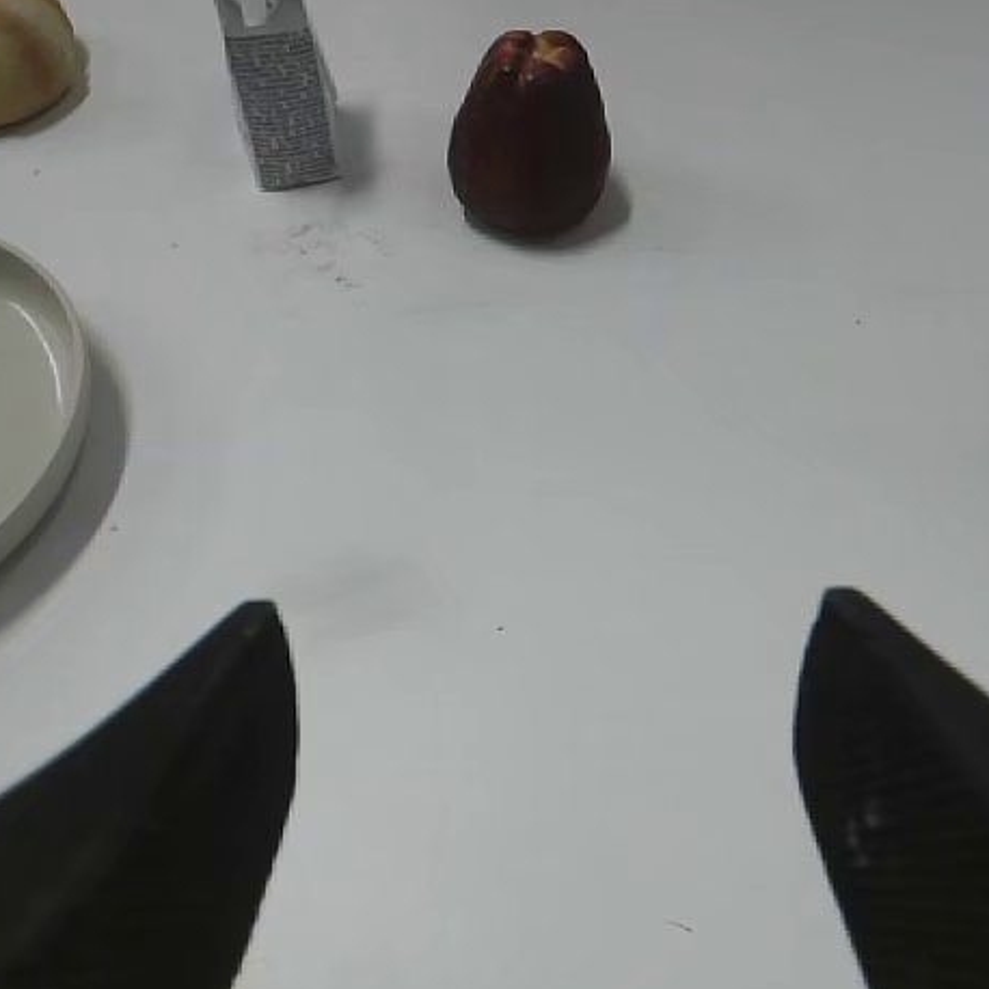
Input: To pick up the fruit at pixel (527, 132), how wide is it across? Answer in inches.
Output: About 2.9 inches, judging by the image.
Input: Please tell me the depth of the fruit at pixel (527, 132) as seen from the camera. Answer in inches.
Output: Its depth is about 18.5 inches.
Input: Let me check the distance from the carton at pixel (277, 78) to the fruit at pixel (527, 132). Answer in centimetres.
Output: About 12.3 centimetres.
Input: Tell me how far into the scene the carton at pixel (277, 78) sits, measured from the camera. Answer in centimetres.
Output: Close to 49.3 centimetres.
